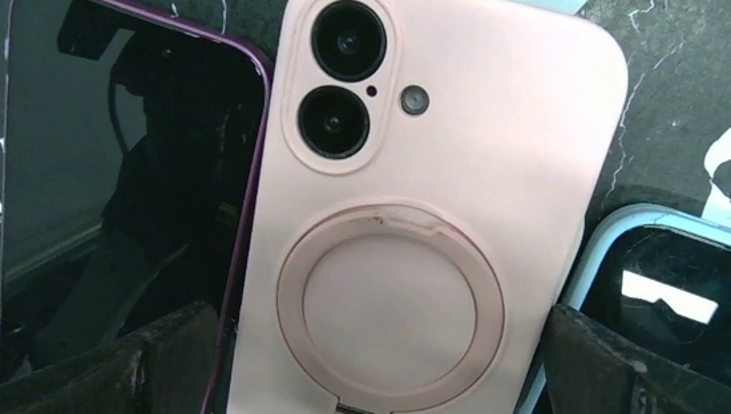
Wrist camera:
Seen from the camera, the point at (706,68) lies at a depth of 13.5 cm.
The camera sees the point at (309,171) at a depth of 13.7 cm.
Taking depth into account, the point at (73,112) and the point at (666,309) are 16.6 cm apart.
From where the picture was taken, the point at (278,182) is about 13.9 cm away.
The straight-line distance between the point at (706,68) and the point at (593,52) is 3.9 cm.
